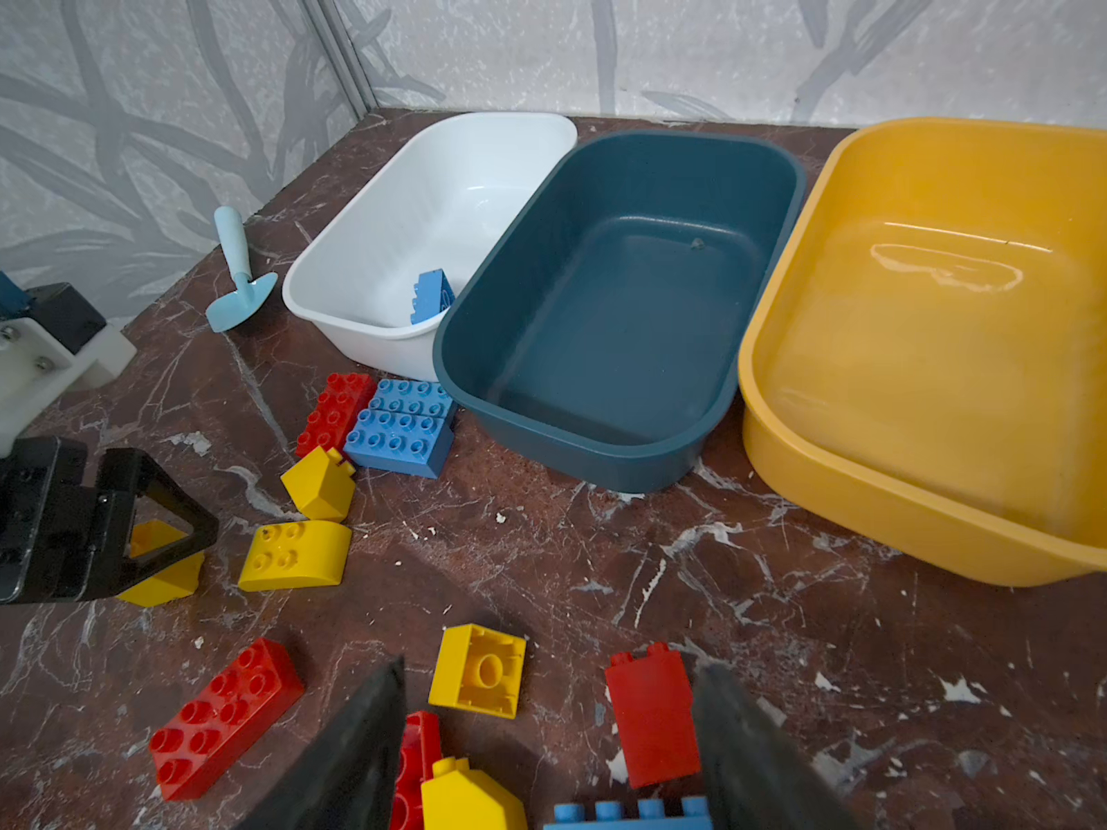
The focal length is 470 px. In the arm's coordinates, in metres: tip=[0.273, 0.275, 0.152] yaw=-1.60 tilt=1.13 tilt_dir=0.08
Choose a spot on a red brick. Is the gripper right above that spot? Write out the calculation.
Red brick: pixel (651, 718)
Going straight down, the gripper lands at: (613, 744)
Offset right in the picture ≈ 0.019 m
Offset up in the picture ≈ 0.006 m
Picture right, in the arm's axes = (cos(yaw), sin(yaw)) = (cos(-1.60), sin(-1.60)) = (-0.029, -1.000)
Picture up, in the arm's axes = (-sin(yaw), cos(yaw)) = (1.000, -0.029)
Move = offset right * picture right + offset up * picture up = 0.019 * (-0.029, -1.000) + 0.006 * (1.000, -0.029) = (0.005, -0.019) m
New position = tip + move = (0.273, 0.275) + (0.005, -0.019) = (0.278, 0.256) m
Length of the move = sqrt(0.005^2 + (-0.019)^2) = 0.01965 m
Lined up (within 0.02 m)? 0.01965 < 0.02, so yes
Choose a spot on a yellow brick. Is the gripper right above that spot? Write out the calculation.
Yellow brick: pixel (478, 671)
Going straight down, the gripper lands at: (613, 744)
Offset right in the picture ≈ -0.055 m
Offset up in the picture ≈ 0.025 m
Picture right, in the arm's axes = (cos(yaw), sin(yaw)) = (cos(-1.60), sin(-1.60)) = (-0.029, -1.000)
Picture up, in the arm's axes = (-sin(yaw), cos(yaw)) = (1.000, -0.029)
Move = offset right * picture right + offset up * picture up = -0.055 * (-0.029, -1.000) + 0.025 * (1.000, -0.029) = (0.027, 0.054) m
New position = tip + move = (0.273, 0.275) + (0.027, 0.054) = (0.300, 0.329) m
Length of the move = sqrt(0.027^2 + 0.054^2) = 0.060 m
Lined up (within 0.02 m)? 0.060 >= 0.02, so no
